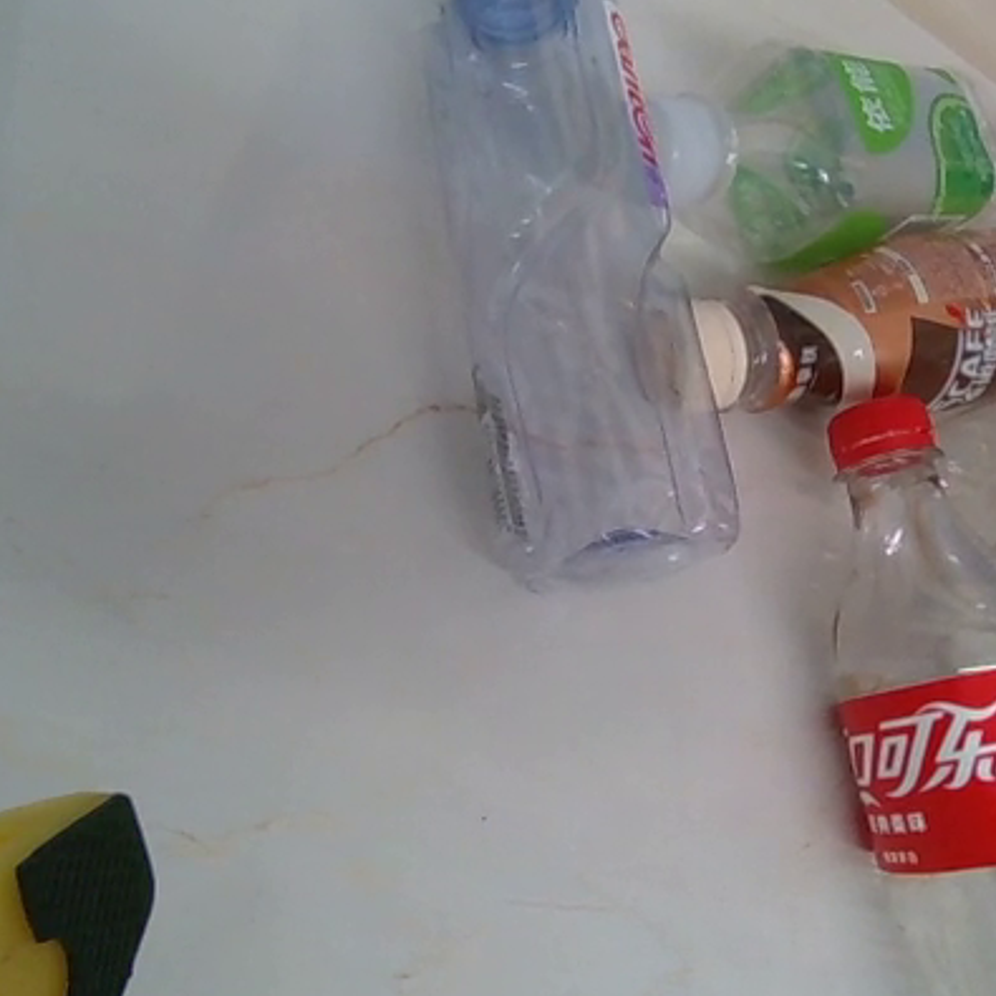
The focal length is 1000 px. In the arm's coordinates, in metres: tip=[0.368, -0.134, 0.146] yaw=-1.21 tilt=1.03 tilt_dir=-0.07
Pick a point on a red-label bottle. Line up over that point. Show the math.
Red-label bottle: at (959, 752)
Spot straight below the gripper: (249, 895)
Offset right in the image ≈ 0.152 m
Offset up in the image ≈ 0.034 m
Image right, in the arm's axes = (cos(yaw), sin(yaw)) = (cos(-1.21), sin(-1.21)) = (0.353, -0.936)
Image up, in the arm's axes = (-sin(yaw), cos(yaw)) = (0.936, 0.353)
Move = offset right * image right + offset up * image up = 0.152 * (0.353, -0.936) + 0.034 * (0.936, 0.353) = (0.085, -0.130) m
Target = tip + move = (0.368, -0.134) + (0.085, -0.130) = (0.453, -0.264) m
Distance to move = sqrt(0.085^2 + (-0.130)^2) = 0.155 m
Lined up already (within 0.02 m)? 0.155 >= 0.02, so no
